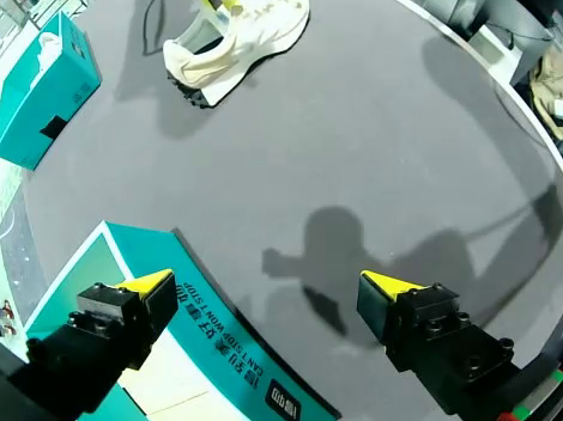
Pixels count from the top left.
The box at x=226, y=365 sits 21 cm from the camera.
distance from the box at x=226, y=365 to the shoe at x=246, y=31 is roughly 41 cm
distance from the spot at pixel x=189, y=197 to the spot at pixel x=268, y=288 is roughly 17 cm
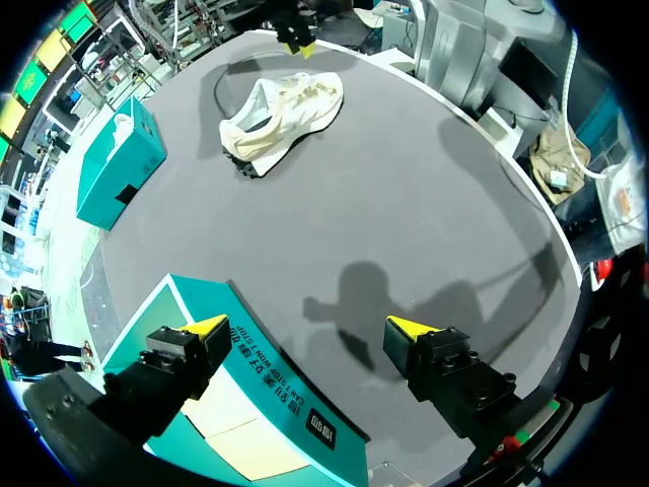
The spot at pixel x=161, y=306 sits 21 cm from the camera.
distance from the shoebox at x=265, y=407 to the shoe at x=279, y=113 is roughly 40 cm
distance from the spot at pixel x=351, y=319 to the spot at pixel x=287, y=64 is roughly 68 cm
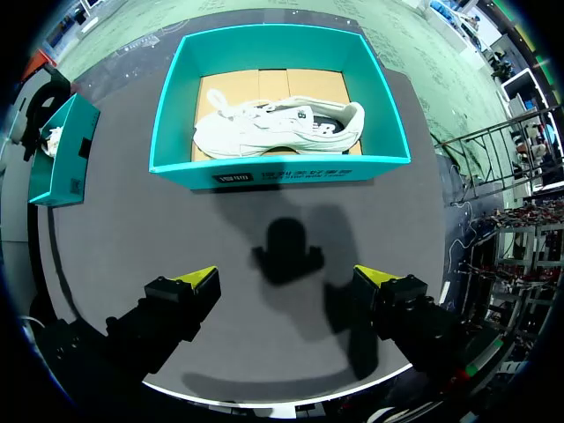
The white shoe at x=277, y=127 sits 25 cm from the camera.
distance from the white shoe at x=277, y=127 to the spot at pixel x=153, y=196 is roughly 29 cm
distance from the spot at pixel x=386, y=145 to the spot at pixel x=441, y=169 is roughly 160 cm
